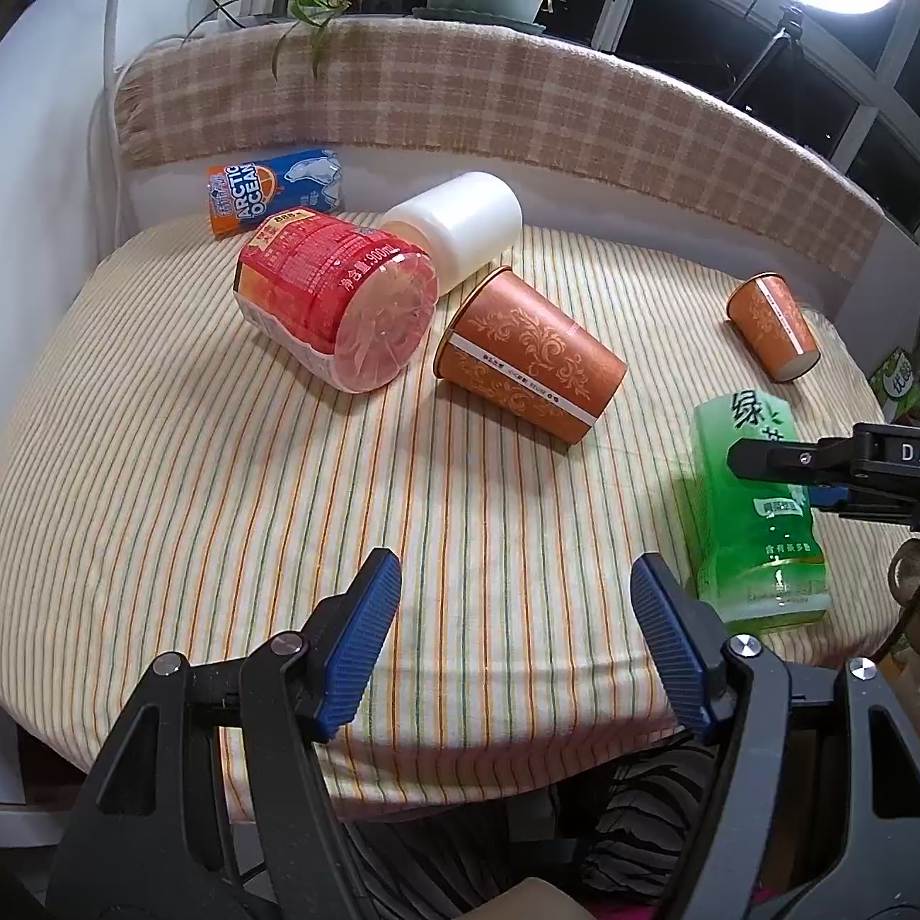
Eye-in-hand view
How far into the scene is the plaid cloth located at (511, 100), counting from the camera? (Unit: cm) Roughly 29.3 cm from the viewpoint.
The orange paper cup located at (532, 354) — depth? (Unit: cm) 20.0 cm, roughly.
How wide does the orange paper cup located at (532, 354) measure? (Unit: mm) It measures about 57 mm.
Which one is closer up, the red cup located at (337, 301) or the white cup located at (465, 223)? The red cup is in front.
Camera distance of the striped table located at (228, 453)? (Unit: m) The camera is 0.186 m from the striped table located at (228, 453).
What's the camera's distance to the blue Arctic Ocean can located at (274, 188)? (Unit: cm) The blue Arctic Ocean can located at (274, 188) sits about 27.6 cm away.
